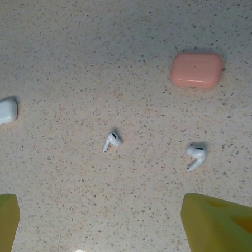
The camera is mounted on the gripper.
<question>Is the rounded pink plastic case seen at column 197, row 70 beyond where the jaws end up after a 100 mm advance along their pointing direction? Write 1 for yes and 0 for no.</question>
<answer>1</answer>
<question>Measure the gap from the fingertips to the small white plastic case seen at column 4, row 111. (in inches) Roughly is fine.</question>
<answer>Around 14 in</answer>
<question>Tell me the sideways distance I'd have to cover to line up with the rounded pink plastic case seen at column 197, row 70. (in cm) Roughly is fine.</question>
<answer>12 cm right</answer>
